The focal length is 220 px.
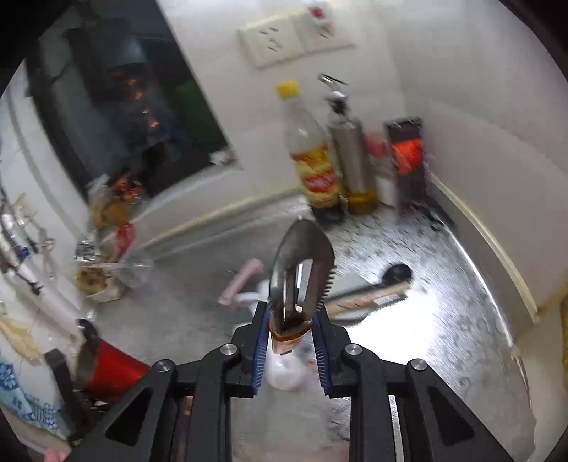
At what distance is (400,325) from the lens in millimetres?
222

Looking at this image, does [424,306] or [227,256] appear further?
[227,256]

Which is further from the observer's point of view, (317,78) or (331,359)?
(317,78)

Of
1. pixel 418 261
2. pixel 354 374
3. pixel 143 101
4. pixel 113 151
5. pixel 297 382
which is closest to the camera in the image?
pixel 354 374

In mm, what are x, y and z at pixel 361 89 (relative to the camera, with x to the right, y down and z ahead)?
(127, -273, 284)

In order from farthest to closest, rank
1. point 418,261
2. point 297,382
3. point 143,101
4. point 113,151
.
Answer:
1. point 113,151
2. point 143,101
3. point 418,261
4. point 297,382

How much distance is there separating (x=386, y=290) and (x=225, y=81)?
400mm

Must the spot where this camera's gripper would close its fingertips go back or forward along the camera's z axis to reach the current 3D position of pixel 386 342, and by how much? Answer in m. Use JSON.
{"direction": "forward", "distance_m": 0.086}

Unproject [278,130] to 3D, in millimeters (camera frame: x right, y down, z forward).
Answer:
(-16, -210, 346)

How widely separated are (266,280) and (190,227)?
26.1cm

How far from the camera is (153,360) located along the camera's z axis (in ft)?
0.978

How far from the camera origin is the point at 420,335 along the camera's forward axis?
20.3 centimetres

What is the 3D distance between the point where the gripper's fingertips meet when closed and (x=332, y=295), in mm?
149

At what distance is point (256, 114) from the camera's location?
323 mm

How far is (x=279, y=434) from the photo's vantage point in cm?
17.7

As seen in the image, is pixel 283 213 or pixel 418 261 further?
pixel 283 213

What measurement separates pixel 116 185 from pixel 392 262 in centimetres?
60.4

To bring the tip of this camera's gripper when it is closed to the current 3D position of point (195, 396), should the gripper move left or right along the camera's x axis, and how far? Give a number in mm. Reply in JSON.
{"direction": "left", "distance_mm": 30}

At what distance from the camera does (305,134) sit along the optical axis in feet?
0.960

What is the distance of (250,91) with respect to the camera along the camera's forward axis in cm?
29.1

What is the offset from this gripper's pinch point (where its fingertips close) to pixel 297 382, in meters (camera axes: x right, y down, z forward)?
(0.011, 0.117, 0.089)

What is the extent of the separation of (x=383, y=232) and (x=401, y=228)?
3.3 centimetres

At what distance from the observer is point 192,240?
1.622 ft

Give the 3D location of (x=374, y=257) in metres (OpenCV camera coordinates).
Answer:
(0.129, 0.011, 0.304)

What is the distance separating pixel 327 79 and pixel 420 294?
32.3cm

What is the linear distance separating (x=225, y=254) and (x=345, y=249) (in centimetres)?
23.7

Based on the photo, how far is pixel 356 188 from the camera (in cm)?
35.2
